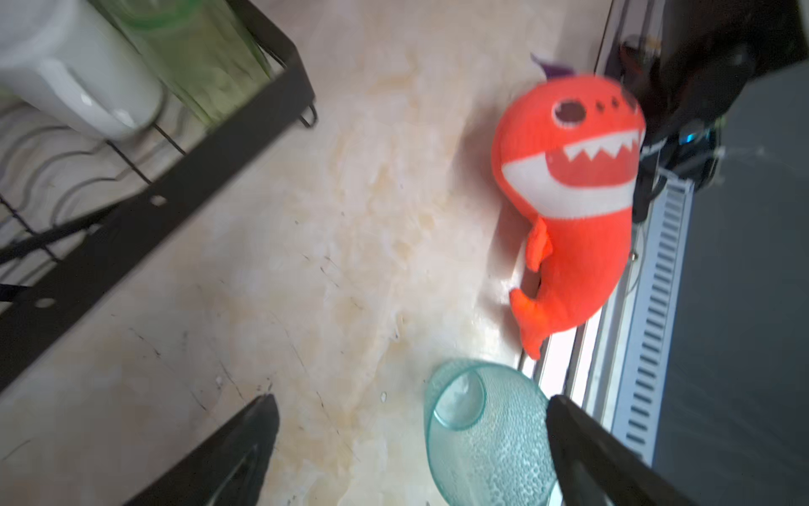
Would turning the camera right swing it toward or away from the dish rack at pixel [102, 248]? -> away from
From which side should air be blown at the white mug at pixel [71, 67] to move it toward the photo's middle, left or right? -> left
